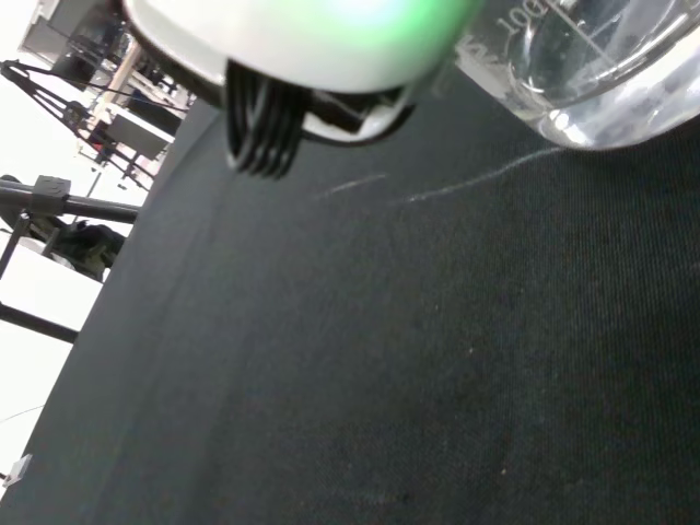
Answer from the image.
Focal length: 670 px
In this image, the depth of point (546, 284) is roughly 13 cm.
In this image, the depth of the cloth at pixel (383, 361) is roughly 16 cm.
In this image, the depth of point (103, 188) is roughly 574 cm.
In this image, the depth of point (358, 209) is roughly 22 cm.
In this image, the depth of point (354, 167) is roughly 24 cm.
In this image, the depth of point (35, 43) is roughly 560 cm.
